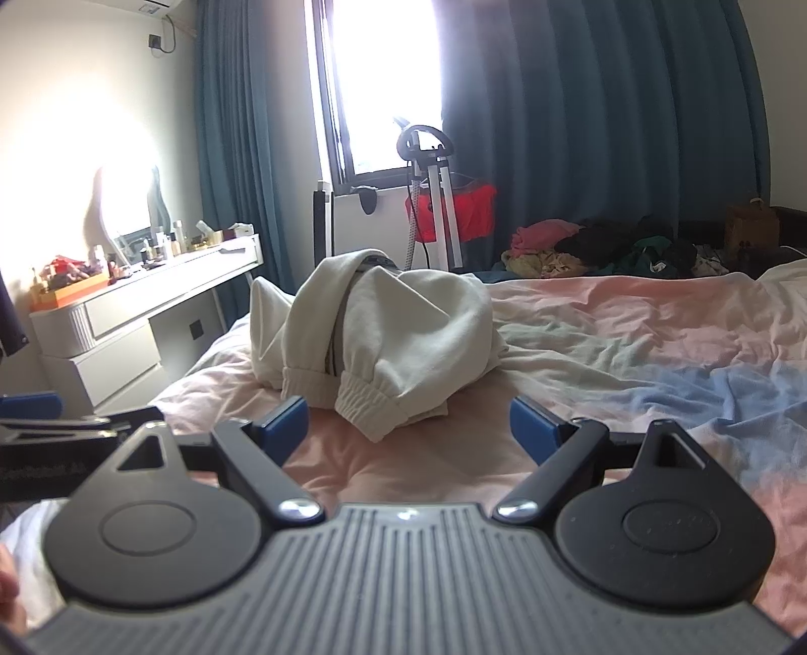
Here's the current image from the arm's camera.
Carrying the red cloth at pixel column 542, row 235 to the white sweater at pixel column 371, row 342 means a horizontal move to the left in the frame.
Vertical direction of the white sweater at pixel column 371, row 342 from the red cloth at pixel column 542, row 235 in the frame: down
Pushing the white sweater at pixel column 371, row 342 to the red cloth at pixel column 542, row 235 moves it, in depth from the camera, farther
